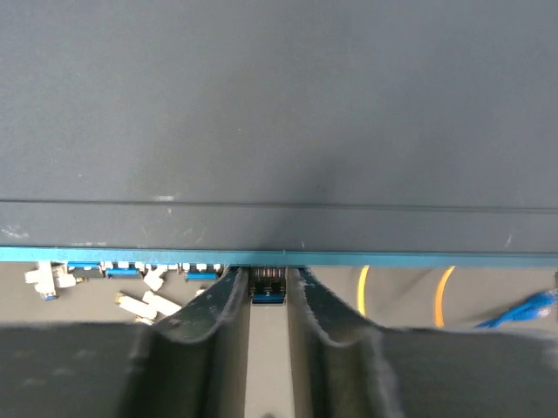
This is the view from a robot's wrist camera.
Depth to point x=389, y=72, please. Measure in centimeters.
It's 11.4 cm away.
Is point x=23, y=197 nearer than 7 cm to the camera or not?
No.
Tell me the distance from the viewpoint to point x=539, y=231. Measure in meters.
Close to 0.118 m.
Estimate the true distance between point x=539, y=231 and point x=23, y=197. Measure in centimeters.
17.8 cm
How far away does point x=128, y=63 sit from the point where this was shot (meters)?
About 0.113 m.
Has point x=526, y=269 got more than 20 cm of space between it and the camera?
Yes.
